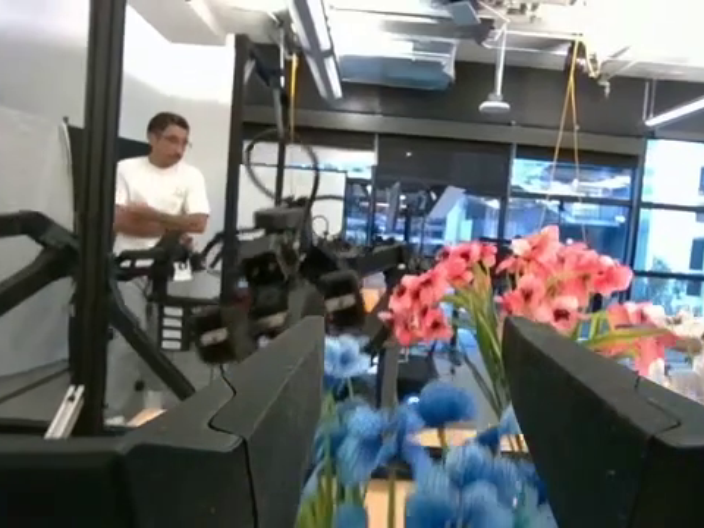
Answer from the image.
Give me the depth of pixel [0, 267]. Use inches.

122.5 in from the camera.

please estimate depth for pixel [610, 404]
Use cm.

Its depth is about 6.5 cm.

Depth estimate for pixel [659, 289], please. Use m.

Pixel [659, 289] sits about 4.616 m away.

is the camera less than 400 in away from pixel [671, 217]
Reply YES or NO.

YES

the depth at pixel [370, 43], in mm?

Its depth is about 3872 mm.

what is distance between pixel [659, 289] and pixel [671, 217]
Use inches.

About 29.0 in.

